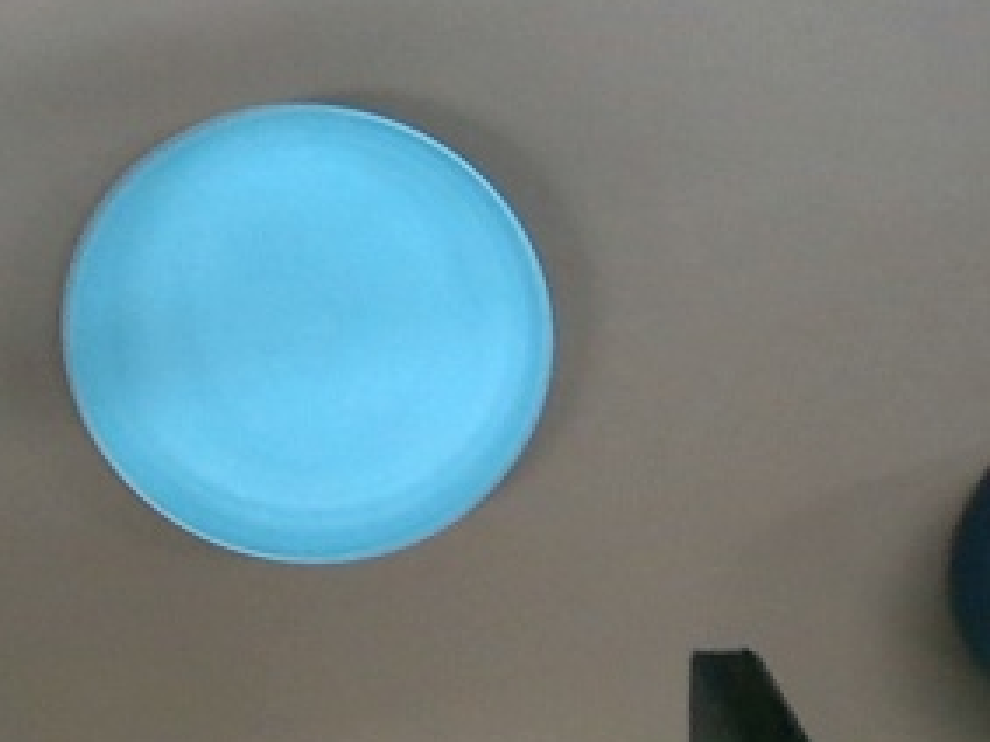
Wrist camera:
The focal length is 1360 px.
Question: Ignore everything else; how wide is the blue plate?
Answer: For the blue plate, the width is 8 inches.

